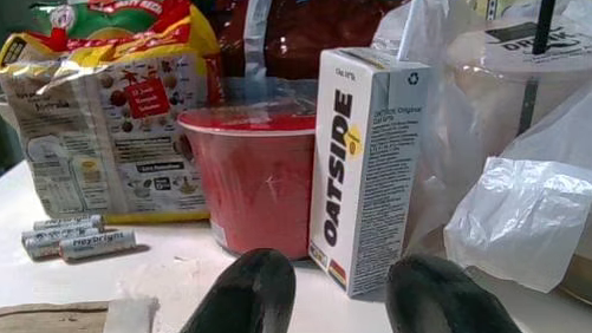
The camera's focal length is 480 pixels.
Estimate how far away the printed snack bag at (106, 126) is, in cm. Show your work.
Real size: about 15.4 cm
Edges: (23, 150), (221, 95)
Size in the image = sqrt((221 - 23)^2 + (150 - 95)^2) = 205 px
Depth = focal length * real size / size in the image = 480 * 15.4 / 205 = 36.1 cm
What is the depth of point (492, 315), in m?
0.071
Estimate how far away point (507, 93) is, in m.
0.221
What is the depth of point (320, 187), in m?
0.266
